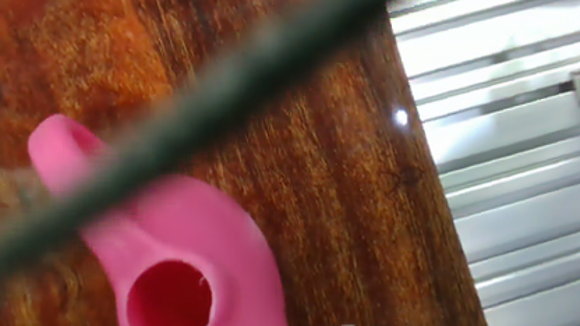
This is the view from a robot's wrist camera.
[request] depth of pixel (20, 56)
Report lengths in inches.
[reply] 20.0
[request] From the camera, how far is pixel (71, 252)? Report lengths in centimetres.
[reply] 50.6
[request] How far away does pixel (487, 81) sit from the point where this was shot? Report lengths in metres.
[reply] 0.553
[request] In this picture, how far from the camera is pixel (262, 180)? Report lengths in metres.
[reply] 0.526
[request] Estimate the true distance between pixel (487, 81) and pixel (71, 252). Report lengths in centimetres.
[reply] 37.9
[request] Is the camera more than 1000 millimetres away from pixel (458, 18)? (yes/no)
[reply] No.
